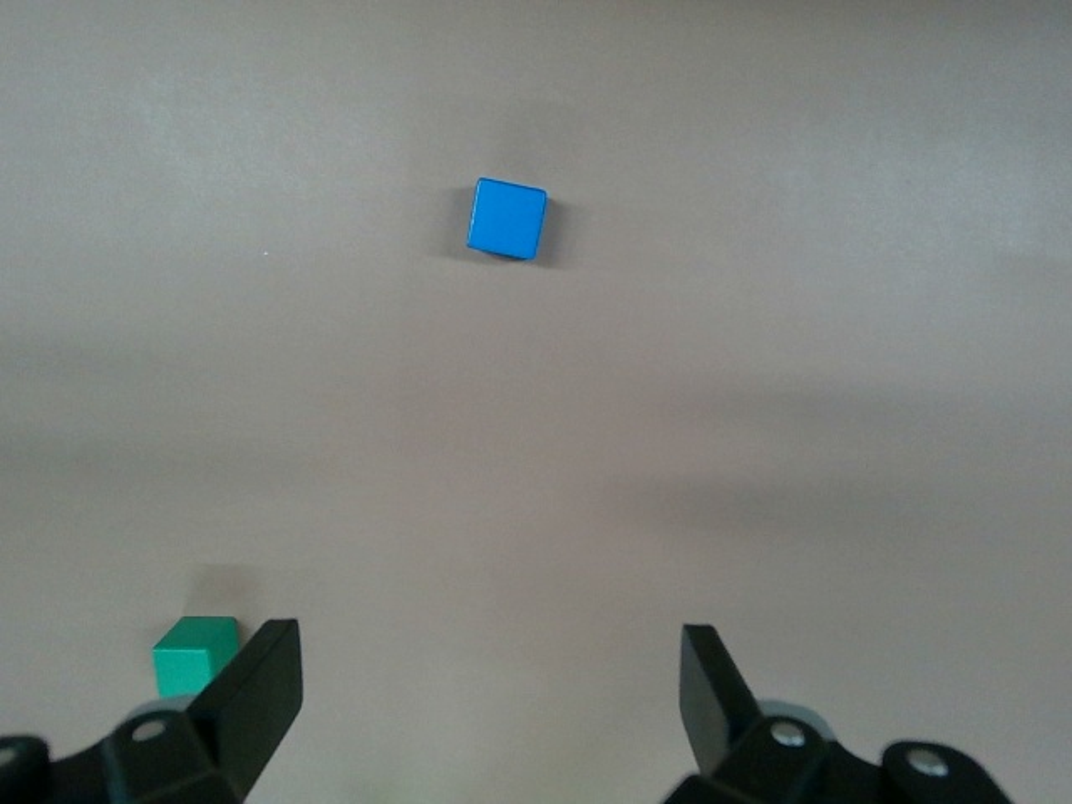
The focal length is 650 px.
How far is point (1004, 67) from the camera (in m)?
0.480
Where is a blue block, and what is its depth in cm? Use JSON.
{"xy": [508, 210], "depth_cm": 45.4}
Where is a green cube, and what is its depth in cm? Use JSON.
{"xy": [191, 654], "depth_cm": 54.0}
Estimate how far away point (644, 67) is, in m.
0.477
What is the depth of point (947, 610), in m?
0.589
